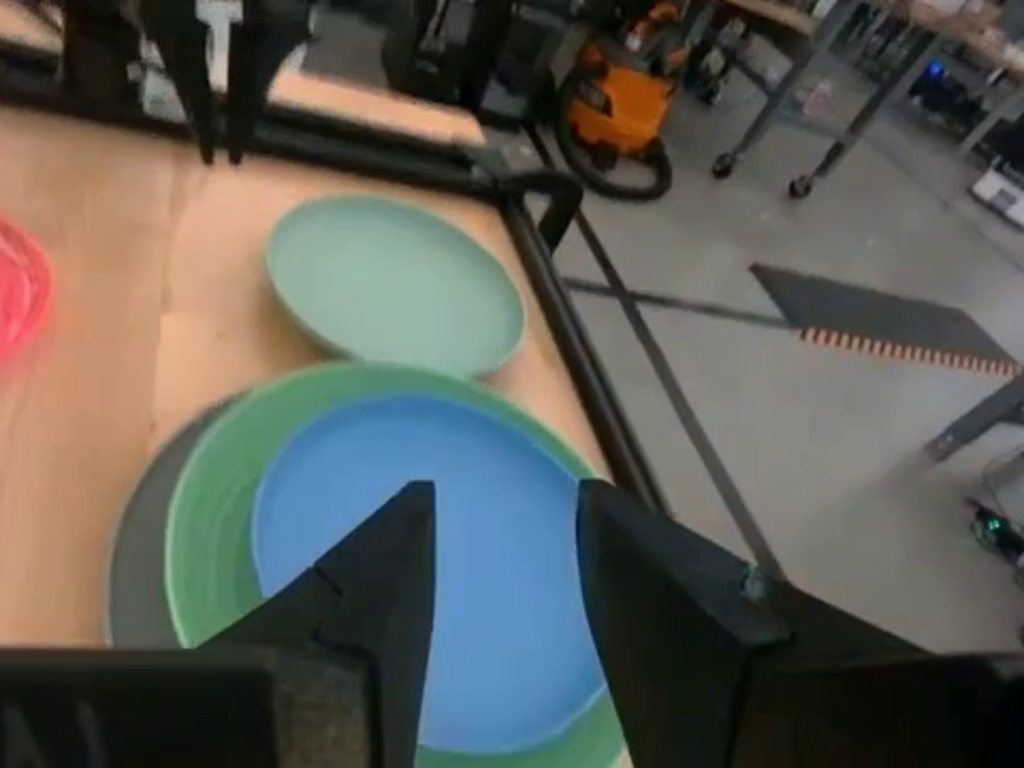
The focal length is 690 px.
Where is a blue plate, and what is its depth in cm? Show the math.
Pixel: (515, 675)
Opposite edges: (306, 426), (592, 700)
Apparent size = √((592 − 306)² + (700 − 426)²) = 396 px
Real size ≈ 19.3 cm
Depth = focal length × real size ÷ apparent size = 690 × 19.3 ÷ 396 = 33.6 cm
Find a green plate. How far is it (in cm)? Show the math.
Pixel: (393, 286)
Opposite edges: (268, 261), (520, 304)
Apparent size = √((520 − 268)² + (304 − 261)²) = 256 px
Real size ≈ 19.2 cm
Depth = focal length × real size ÷ apparent size = 690 × 19.2 ÷ 256 = 51.8 cm
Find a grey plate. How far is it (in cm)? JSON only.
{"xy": [137, 598], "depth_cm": 29.1}
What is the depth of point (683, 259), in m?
2.624
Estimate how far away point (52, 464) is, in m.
0.340
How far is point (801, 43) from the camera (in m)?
3.027
